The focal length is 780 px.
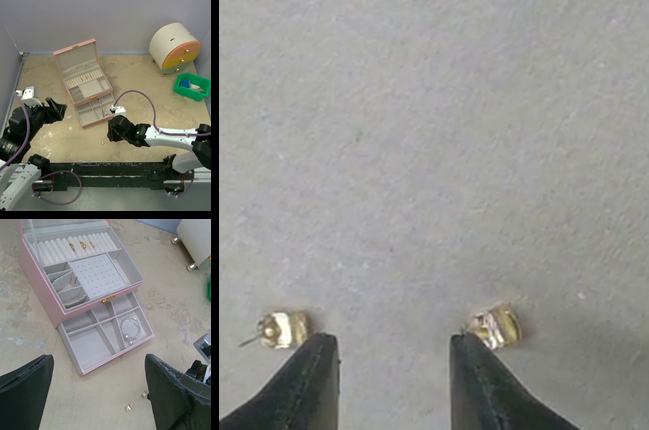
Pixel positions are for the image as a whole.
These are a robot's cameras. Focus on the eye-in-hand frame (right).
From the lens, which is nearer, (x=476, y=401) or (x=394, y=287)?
(x=476, y=401)

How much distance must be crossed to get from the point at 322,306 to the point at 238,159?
0.143ft

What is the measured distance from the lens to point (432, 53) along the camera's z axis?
18.2 centimetres

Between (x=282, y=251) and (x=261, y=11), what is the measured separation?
0.06 meters

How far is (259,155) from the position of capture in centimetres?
19.8

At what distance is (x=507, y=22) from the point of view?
17.7 centimetres

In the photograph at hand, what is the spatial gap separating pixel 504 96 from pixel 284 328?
0.08 meters

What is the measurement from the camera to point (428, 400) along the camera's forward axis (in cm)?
19.5

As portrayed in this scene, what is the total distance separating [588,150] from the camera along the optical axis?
0.18 meters

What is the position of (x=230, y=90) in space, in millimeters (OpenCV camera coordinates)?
(-51, -31, 197)

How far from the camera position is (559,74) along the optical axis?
176 mm

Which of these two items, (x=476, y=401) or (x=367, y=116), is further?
(x=367, y=116)

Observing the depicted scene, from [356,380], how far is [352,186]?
0.165 feet

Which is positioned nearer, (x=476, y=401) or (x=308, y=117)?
(x=476, y=401)

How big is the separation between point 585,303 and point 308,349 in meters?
0.07

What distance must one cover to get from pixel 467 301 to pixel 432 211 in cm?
2.3

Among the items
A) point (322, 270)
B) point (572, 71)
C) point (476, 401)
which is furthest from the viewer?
point (322, 270)

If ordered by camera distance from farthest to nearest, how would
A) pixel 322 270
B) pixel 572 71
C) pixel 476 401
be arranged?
pixel 322 270
pixel 572 71
pixel 476 401

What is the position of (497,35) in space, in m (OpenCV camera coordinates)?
(0.014, -0.040, 0.178)

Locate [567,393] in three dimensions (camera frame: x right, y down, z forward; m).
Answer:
(0.031, 0.042, 0.185)

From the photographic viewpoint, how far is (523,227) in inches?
7.18

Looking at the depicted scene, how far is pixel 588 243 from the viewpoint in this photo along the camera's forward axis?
17.9 centimetres

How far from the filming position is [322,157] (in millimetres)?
193
